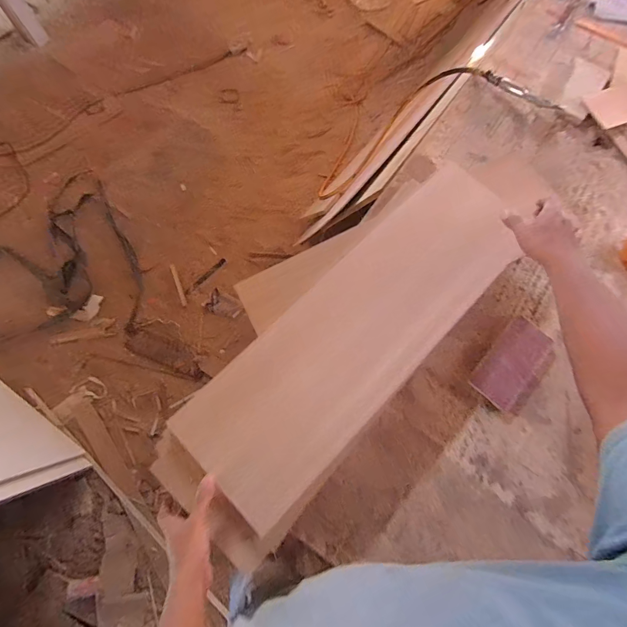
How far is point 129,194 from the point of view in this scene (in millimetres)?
1680

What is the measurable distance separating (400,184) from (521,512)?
0.71 metres

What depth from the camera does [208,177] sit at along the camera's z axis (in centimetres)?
173.1

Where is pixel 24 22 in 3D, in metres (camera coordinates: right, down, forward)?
(-1.613, -1.623, 1.897)

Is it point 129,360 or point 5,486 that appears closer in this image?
point 5,486

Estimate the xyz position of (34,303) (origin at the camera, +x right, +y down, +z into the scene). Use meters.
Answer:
(-1.295, -0.045, 1.578)

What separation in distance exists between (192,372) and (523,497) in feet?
4.07

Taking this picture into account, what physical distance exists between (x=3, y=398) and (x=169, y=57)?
2.07m

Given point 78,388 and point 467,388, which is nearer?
point 467,388

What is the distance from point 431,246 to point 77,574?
167.6 centimetres

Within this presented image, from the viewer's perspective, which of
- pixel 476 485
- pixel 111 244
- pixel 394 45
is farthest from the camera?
pixel 394 45

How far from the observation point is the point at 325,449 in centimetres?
56.9

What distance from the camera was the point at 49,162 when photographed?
1.80m

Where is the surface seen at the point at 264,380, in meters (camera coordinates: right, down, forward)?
(-0.085, 0.114, 0.581)

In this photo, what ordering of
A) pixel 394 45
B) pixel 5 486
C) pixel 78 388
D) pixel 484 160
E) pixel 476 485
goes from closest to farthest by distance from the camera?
pixel 476 485 → pixel 484 160 → pixel 5 486 → pixel 78 388 → pixel 394 45

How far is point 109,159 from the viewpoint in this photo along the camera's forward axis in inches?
72.28

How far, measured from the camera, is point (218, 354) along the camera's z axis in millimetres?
1504

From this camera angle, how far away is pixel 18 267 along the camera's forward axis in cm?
159.1

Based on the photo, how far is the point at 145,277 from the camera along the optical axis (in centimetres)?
158.9

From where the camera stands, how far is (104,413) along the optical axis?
139.8 centimetres

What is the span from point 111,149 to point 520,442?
7.372 ft

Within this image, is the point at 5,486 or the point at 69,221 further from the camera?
the point at 69,221

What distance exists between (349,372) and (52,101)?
7.892 feet
